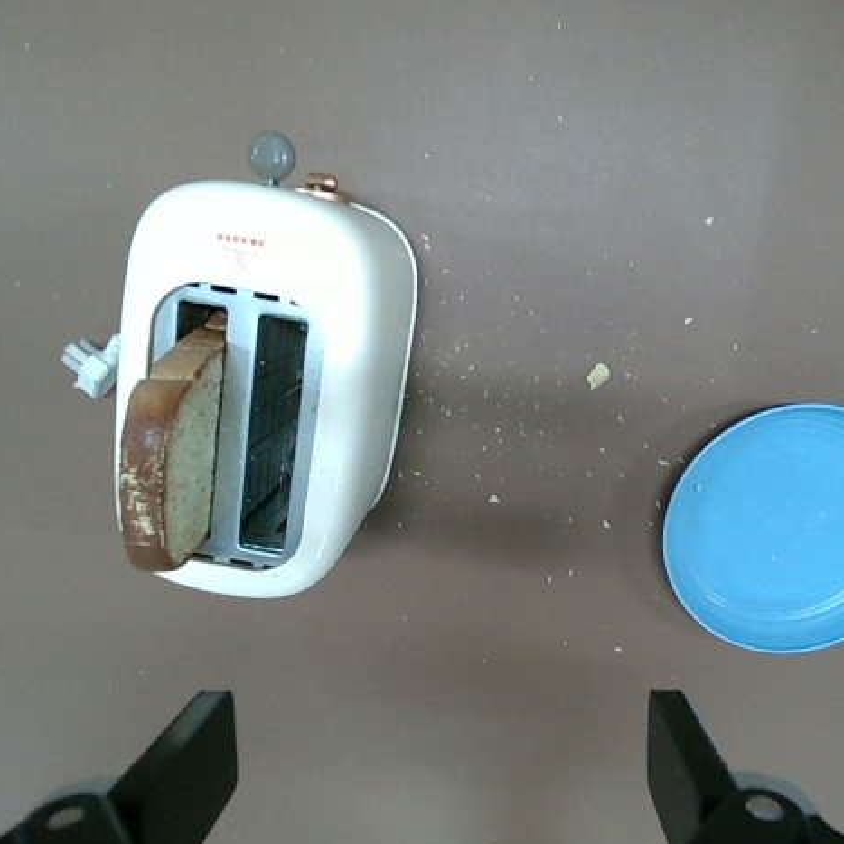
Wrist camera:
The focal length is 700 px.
Input: Which way and how far, horizontally and vertically, to line the fingers up with the white toaster (mm)? No need to be exact.
Output: left by 62 millimeters, up by 72 millimeters
Input: How much more forward travel do the fingers need to be level with the blue plate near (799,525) (mm)? No need to be exact.
Output: 369 millimeters
Input: Which way is the blue plate from the fingertips, left or right, and how far (mm)? No need to be exact.
Output: right by 248 millimeters
Input: What's the range from the camera to the white toaster (mm)? No need to be exact.
Output: 361 millimeters
